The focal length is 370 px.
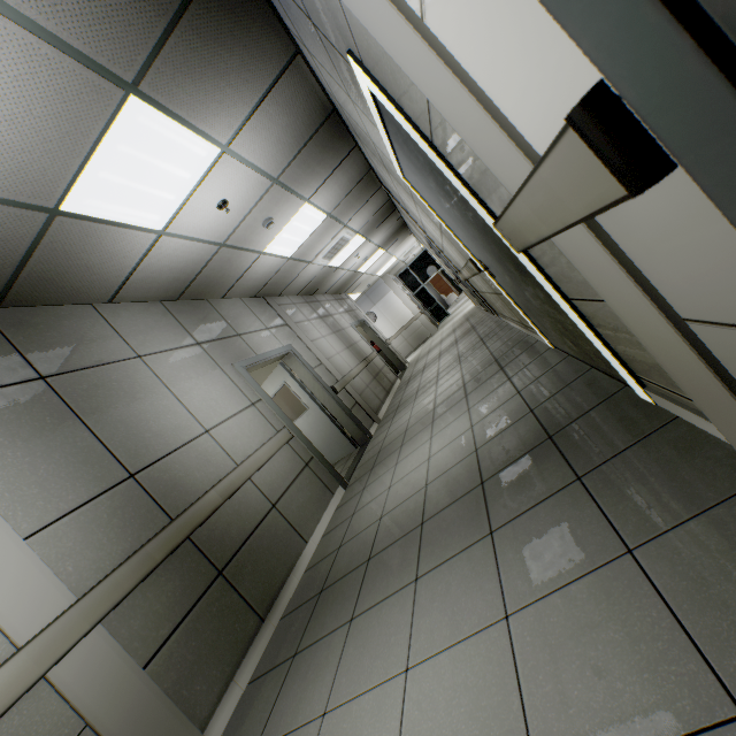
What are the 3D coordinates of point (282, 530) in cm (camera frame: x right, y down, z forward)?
(-83, 157, 356)

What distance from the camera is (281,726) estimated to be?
1820 millimetres

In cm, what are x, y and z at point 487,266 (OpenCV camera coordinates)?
(101, -86, 312)

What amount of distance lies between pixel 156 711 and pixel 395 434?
3.79m

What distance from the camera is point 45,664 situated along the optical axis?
1794 millimetres

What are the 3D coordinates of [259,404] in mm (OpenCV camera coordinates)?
(-1375, 458, 4656)

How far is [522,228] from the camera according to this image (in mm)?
1318

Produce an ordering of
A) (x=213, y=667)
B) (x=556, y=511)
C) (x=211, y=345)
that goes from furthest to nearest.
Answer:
(x=211, y=345)
(x=213, y=667)
(x=556, y=511)

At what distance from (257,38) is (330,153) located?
2024 millimetres

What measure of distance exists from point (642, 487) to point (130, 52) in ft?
11.1

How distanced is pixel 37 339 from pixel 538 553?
380 cm

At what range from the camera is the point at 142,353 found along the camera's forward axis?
3.72 m

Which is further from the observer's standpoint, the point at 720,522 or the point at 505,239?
the point at 505,239

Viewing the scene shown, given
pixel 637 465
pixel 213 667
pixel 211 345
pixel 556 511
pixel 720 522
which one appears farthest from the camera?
pixel 211 345

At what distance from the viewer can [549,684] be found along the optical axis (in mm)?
1080

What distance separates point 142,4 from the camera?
1970 millimetres

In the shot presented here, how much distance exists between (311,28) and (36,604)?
136 inches

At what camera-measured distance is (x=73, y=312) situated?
3.41 metres

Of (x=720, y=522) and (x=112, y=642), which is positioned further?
(x=112, y=642)

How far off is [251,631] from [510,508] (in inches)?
84.5

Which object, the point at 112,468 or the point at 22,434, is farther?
the point at 112,468

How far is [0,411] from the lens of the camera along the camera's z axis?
7.97 feet

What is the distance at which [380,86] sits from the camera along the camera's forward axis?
1.71 meters
